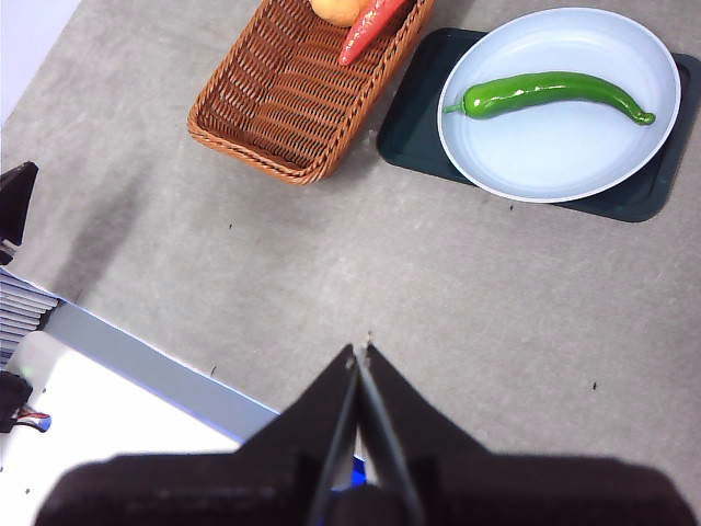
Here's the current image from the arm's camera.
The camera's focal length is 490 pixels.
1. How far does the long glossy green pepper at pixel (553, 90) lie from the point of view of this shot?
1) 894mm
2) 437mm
2
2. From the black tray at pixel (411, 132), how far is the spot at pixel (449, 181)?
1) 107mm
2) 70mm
2
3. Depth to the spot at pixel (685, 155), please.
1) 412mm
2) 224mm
1
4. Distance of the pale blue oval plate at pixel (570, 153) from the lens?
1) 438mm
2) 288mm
1
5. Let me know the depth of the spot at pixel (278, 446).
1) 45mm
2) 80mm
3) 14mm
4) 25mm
2
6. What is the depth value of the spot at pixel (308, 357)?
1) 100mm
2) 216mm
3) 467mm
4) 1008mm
3
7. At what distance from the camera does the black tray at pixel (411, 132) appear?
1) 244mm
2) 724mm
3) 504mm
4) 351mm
3
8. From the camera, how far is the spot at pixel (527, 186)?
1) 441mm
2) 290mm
1
